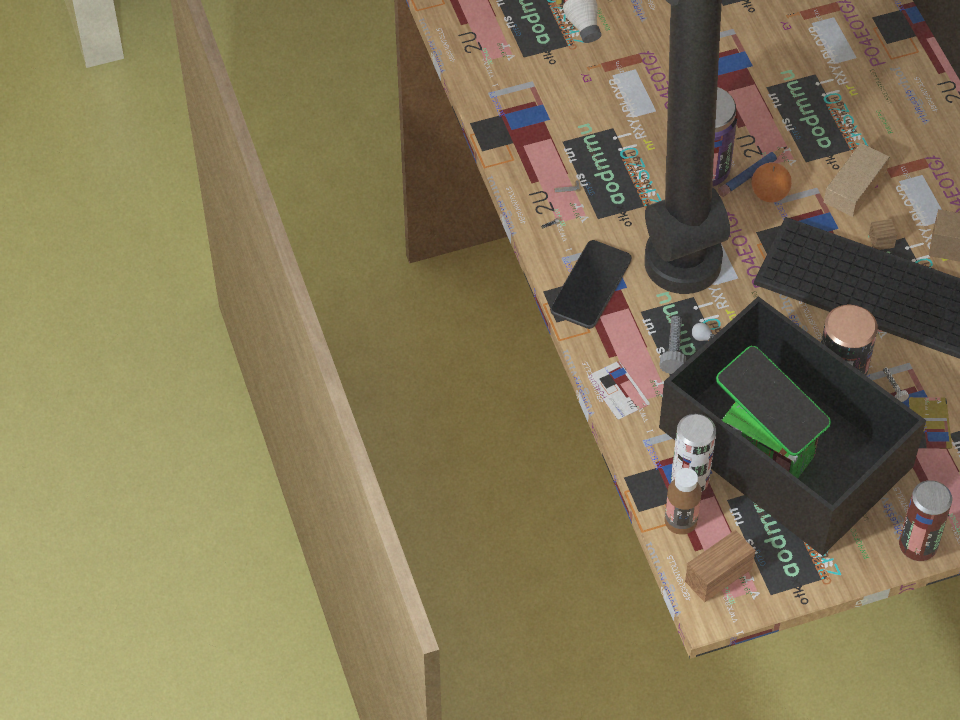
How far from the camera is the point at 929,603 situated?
415.3cm

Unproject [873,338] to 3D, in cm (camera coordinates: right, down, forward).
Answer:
(55.1, -3.0, 340.6)

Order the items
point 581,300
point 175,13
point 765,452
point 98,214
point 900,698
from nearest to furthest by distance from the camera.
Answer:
point 765,452 → point 581,300 → point 175,13 → point 900,698 → point 98,214

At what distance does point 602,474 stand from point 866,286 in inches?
34.22

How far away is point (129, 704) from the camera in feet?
13.291

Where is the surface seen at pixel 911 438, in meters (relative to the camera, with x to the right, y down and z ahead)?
(0.588, 0.107, 3.313)

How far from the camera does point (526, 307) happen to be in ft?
14.773

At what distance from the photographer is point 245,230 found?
3.669m

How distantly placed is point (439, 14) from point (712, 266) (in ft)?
2.183

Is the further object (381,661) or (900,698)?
(900,698)

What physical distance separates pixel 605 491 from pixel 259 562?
61.8 centimetres

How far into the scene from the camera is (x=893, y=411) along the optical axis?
3.348 meters

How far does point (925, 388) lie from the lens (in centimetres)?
348.7

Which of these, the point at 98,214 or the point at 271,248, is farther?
the point at 98,214

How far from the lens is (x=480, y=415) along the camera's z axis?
4.370m

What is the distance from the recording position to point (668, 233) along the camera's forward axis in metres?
3.475

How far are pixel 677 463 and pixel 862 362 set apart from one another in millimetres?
319
